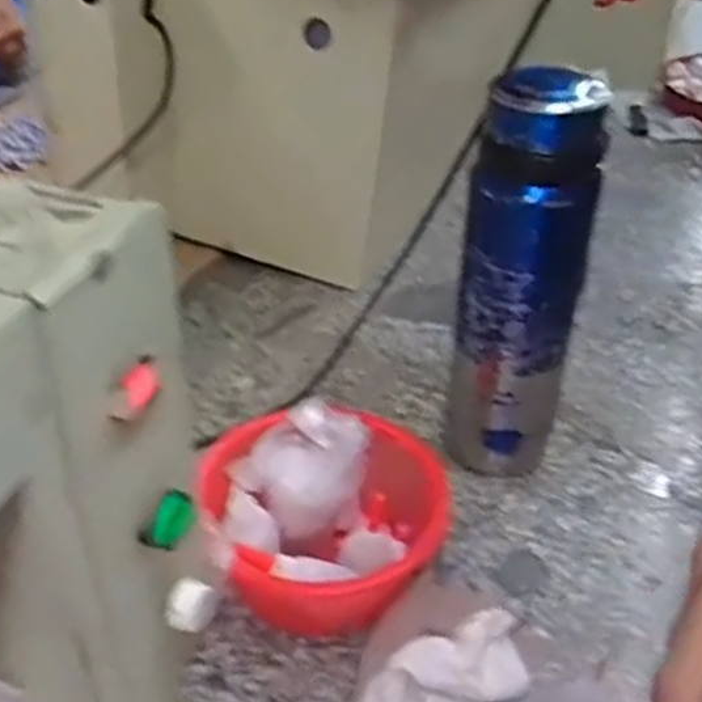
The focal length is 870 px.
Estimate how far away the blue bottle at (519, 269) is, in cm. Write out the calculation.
Edges: (555, 65), (487, 475)
True span ~ 27.3 cm
Span in the image = sqrt((555 - 487)**2 + (475 - 65)**2) = 416 px
Depth = focal length * true span / span in the image = 870 * 27.3 / 416 = 57.1 cm
